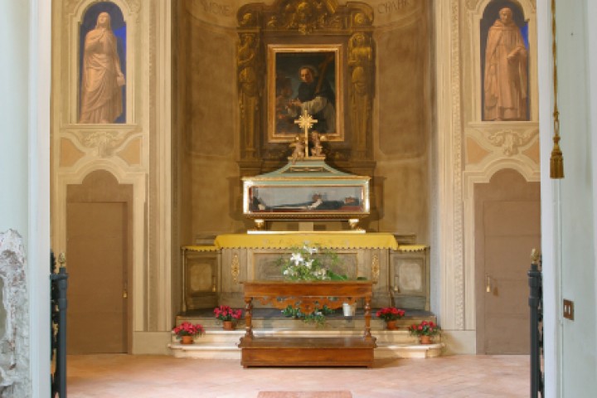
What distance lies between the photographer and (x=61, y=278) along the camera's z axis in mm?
5277

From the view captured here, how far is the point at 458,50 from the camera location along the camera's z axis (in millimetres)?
11055

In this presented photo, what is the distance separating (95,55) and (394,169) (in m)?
5.22

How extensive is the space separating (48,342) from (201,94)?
26.7 feet

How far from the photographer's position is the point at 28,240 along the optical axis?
4.85 m

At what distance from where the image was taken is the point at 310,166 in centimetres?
1212

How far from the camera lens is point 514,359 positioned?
10375mm

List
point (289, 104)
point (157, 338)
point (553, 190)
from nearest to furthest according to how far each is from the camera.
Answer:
1. point (553, 190)
2. point (157, 338)
3. point (289, 104)

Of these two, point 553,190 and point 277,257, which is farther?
point 277,257

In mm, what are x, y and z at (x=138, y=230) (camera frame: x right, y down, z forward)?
(-2297, 447, 10844)

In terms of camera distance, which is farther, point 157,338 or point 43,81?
point 157,338

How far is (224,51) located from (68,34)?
299 centimetres

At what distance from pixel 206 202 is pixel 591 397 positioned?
9.04 m

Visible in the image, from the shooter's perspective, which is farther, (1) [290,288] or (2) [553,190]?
(1) [290,288]

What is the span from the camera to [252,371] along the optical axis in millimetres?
9500

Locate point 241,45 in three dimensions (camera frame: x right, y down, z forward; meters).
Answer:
(-0.99, -2.67, 13.09)

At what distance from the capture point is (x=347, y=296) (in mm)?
9898

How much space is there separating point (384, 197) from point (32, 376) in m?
8.77

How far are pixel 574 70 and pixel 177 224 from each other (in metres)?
7.63

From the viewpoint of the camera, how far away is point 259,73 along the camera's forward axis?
43.3 ft

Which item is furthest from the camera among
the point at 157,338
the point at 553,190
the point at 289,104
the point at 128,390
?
the point at 289,104

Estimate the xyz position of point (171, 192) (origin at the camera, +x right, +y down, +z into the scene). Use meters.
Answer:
(-1.85, -0.09, 10.95)

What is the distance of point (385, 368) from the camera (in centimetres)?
965
